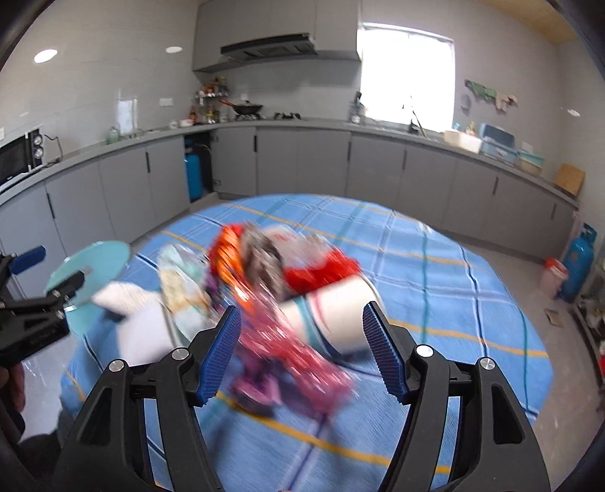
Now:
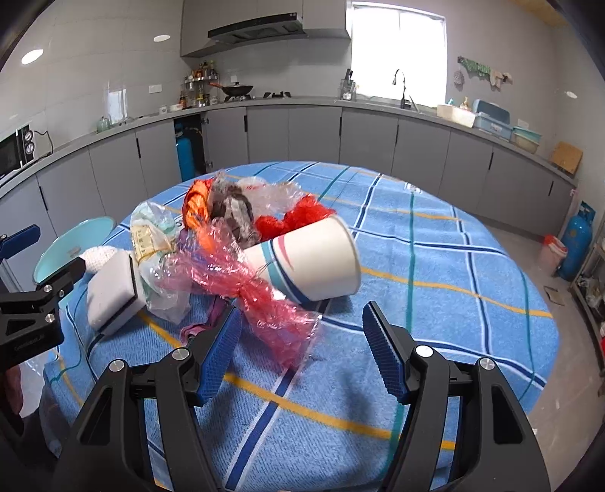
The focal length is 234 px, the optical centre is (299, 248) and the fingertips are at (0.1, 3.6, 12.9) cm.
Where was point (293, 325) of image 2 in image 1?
[324, 375]
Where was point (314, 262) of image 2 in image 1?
[344, 319]
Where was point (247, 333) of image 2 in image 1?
[286, 384]
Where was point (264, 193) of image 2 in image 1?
[294, 247]
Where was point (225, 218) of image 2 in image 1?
[258, 273]
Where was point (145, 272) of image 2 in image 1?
[182, 326]
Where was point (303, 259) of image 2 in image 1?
[335, 316]
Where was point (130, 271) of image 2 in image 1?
[165, 322]
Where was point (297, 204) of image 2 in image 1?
[326, 258]
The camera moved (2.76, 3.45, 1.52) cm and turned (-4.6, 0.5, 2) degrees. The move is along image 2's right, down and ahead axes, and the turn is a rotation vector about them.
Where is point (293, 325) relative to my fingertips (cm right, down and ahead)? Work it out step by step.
Same point in image 1: (324, 375)
Lens distortion: too large to triangulate
Estimated depth ≈ 12.3 cm
Right of the camera ≈ -0.3 cm
Down from the camera ≈ 4.2 cm
Offset = (right, down, depth) − fingertips = (-0.3, 4.2, 12.3) − (0.1, 3.6, 12.9) = (-0.4, 0.6, -0.6) cm
Would closing now pinch that exact spot? yes
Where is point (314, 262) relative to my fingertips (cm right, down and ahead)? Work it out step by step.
Same point in image 1: (344, 319)
Lens distortion: too large to triangulate
Estimated depth ≈ 17.2 cm
Right of the camera = (x − centre x) × depth ÷ focal length = (314 − 299) × 17.2 ÷ 234 = 1.1 cm
Down from the camera = (y − centre y) × depth ÷ focal length = (262 − 248) × 17.2 ÷ 234 = 1.0 cm
Offset = (right, down, depth) − fingertips = (1.1, 1.0, 17.2) − (0.1, 3.6, 12.9) = (1.0, -2.6, 4.3) cm
Would closing now pinch that exact spot? no
